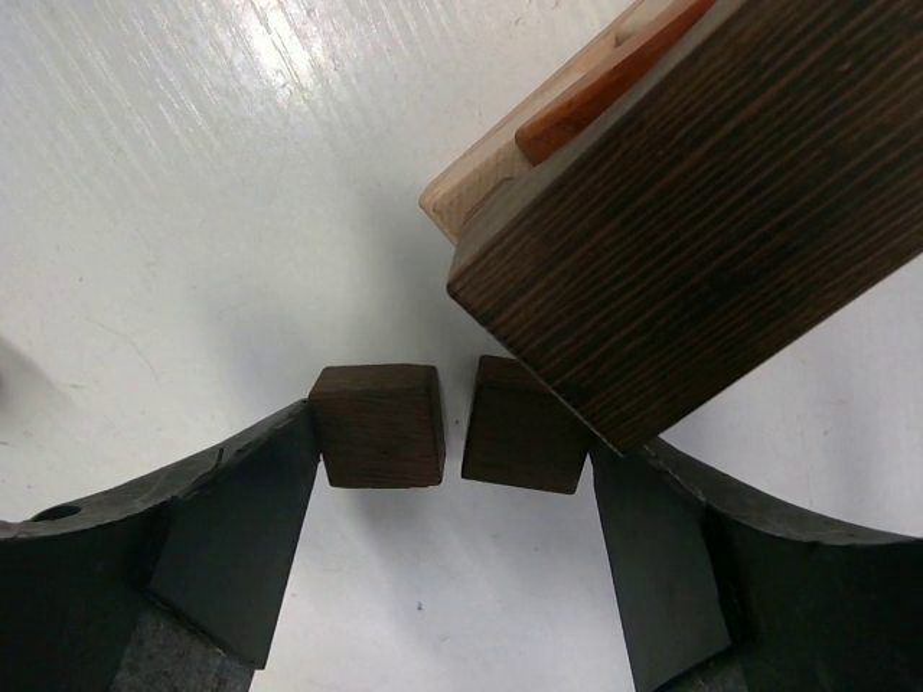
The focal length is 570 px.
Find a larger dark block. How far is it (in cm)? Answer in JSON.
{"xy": [707, 202], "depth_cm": 5.2}
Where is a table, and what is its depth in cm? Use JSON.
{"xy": [173, 175], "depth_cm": 12.8}
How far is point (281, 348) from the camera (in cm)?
14.7
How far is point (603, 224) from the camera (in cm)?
5.4
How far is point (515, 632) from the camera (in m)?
0.191
